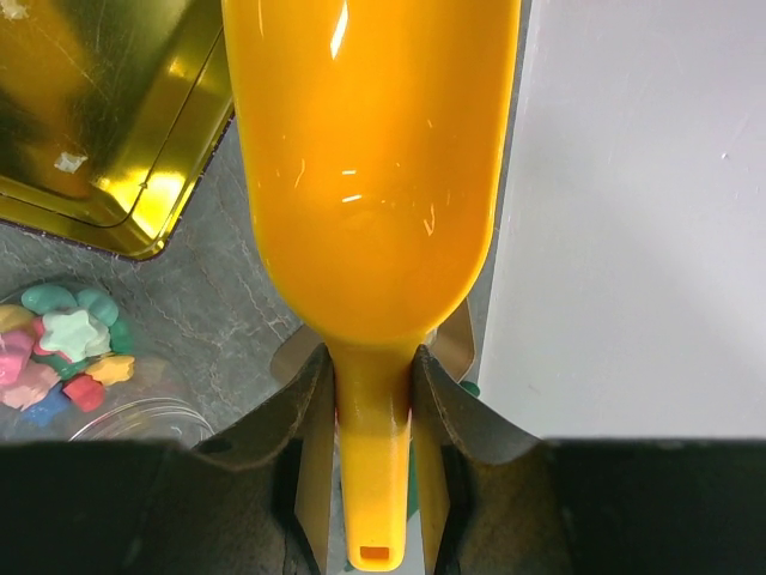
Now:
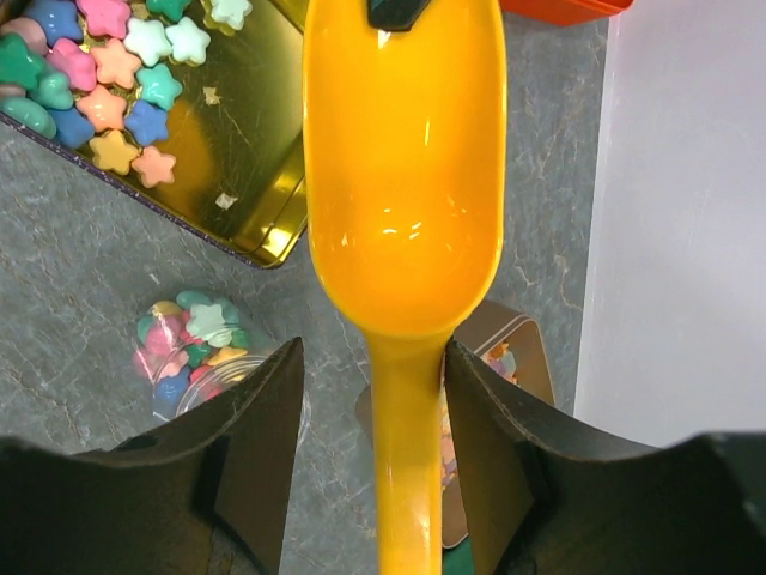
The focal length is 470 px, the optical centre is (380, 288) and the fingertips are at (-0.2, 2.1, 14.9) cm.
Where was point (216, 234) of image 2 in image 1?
[61, 210]
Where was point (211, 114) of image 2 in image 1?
[17, 35]
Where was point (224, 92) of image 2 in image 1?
[34, 2]
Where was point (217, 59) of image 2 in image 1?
out of view
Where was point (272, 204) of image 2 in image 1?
[137, 158]
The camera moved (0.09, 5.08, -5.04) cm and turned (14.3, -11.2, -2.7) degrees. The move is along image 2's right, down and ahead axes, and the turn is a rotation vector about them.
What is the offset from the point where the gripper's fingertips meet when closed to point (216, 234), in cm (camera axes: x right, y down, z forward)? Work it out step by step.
Same point in image 1: (61, 210)
Lens distortion: small
Corrected for the turn = (61, 210) rotated by (-14.3, 11.2, 2.7) degrees = (185, 319)
Disparity in y = 319 - 234 = 85 px
Pixels from centre = 319 - 288 = 31 px
Depth = (focal length * move down - pixels from centre * move ahead) / disparity = (470 * 5.08 - 31 * (-5.04)) / 85 = (2387.6 - (-156.24)) / 85 = 2543.84 / 85 = 29.9 cm
Right of the camera = (x - centre x) * depth / focal length = (216 - 380) * 29.9 / 470 = -10.4 cm
Down from the camera = (y - centre y) * depth / focal length = (234 - 288) * 29.9 / 470 = -3.4 cm
From the fingertips = (right, down, depth) - fingertips = (-10.4, -3.4, 29.9) - (-0.2, 2.1, 14.9) = (-10.2, -5.5, 15.0) cm
Between the fingers? no
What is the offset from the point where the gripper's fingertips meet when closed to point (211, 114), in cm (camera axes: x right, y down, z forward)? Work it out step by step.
Same point in image 1: (17, 35)
Lens distortion: small
Corrected for the turn = (17, 35) rotated by (-14.3, 11.2, 2.7) degrees = (177, 178)
Disparity in y = 178 - 114 = 64 px
Pixels from centre = 178 - 288 = -110 px
Depth = (focal length * move down - pixels from centre * move ahead) / disparity = (470 * 5.08 - (-110) * (-5.04)) / 64 = (2387.6 - 554.4) / 64 = 1833.2 / 64 = 28.6 cm
Right of the camera ~ -10.4 cm
Down from the camera ~ -10.7 cm
From the fingertips = (right, down, depth) - fingertips = (-10.4, -10.7, 28.6) - (-0.2, 2.1, 14.9) = (-10.2, -12.8, 13.7) cm
Between the fingers? no
